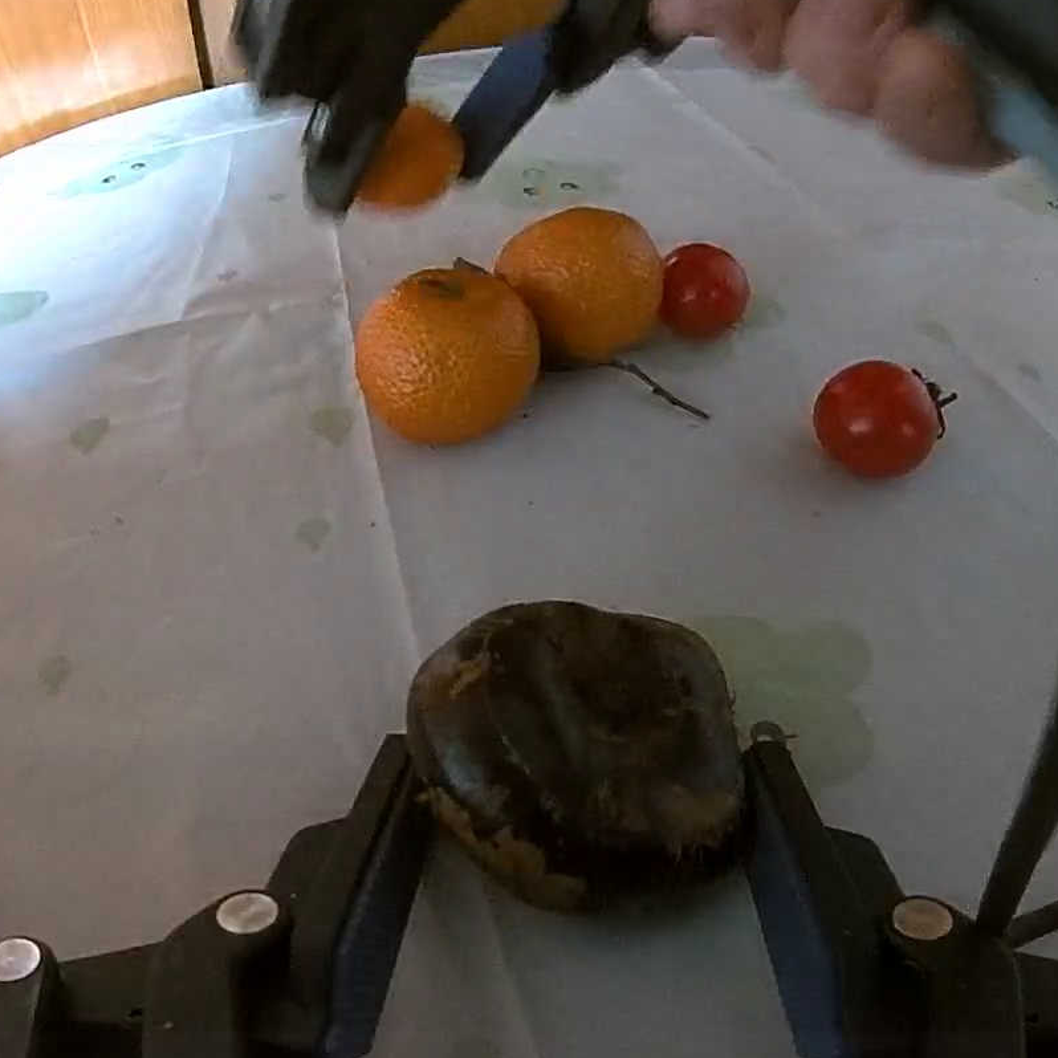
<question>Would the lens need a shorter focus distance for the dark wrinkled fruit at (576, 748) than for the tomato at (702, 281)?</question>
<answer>yes</answer>
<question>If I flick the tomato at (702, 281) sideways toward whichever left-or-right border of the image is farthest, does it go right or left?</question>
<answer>left</answer>
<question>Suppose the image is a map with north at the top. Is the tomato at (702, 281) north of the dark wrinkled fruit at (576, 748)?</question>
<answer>yes</answer>
